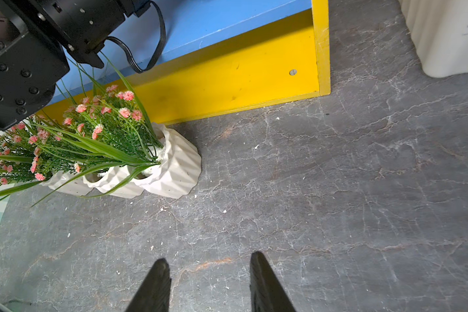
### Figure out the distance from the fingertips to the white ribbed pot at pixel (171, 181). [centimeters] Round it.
21 cm

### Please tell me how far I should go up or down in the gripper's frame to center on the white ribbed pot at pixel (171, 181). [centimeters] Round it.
down 8 cm

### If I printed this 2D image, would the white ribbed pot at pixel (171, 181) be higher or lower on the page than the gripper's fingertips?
higher

